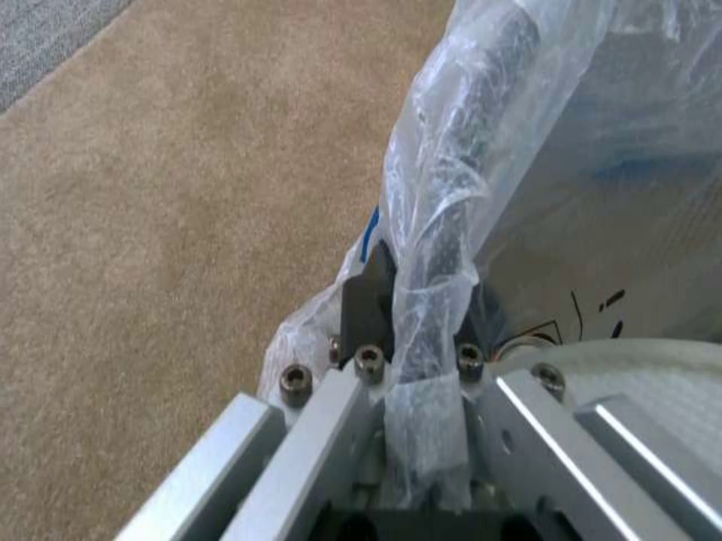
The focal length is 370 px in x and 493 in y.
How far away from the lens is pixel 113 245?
371 millimetres

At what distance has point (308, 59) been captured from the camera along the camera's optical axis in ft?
1.847

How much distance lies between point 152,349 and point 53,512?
0.111 m

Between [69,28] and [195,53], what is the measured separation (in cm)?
17.0

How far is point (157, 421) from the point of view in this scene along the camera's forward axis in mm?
308

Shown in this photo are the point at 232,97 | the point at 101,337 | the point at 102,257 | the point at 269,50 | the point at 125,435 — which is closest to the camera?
the point at 125,435

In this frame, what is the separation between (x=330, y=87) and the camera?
1.779 feet

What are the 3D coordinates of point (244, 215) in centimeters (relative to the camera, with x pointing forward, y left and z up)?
(41.7, 13.1, 4.9)

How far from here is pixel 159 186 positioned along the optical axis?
0.412 meters

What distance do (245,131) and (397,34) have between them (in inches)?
12.84

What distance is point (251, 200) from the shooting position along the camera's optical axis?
42.7cm

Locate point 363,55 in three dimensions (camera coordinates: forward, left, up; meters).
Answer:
(0.594, -0.006, 0.265)

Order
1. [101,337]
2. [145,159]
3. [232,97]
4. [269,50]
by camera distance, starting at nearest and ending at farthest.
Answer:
[101,337] < [145,159] < [232,97] < [269,50]

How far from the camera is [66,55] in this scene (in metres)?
0.479

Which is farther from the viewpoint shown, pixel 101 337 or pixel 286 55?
pixel 286 55

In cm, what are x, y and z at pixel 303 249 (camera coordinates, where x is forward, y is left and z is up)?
(41.2, 6.3, 1.9)

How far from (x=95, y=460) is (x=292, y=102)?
38.8 cm

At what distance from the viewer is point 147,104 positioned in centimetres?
46.5

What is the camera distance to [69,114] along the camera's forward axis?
43.6 centimetres

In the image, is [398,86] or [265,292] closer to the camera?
[265,292]

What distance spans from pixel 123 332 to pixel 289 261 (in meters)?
0.164

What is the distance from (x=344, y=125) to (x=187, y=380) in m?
0.324
